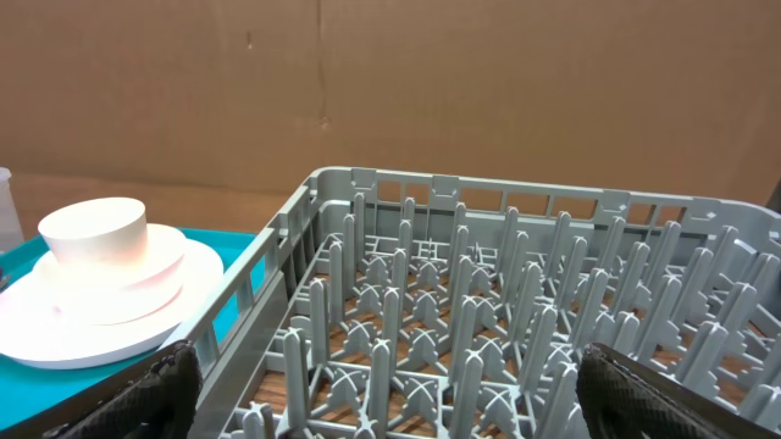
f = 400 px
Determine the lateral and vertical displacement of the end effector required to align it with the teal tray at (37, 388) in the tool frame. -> 260 millimetres left; 165 millimetres down.
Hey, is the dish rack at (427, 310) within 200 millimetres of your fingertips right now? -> Nope.
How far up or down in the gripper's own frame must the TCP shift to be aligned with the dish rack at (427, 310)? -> 157 millimetres down.
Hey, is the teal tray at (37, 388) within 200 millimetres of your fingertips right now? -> Nope.
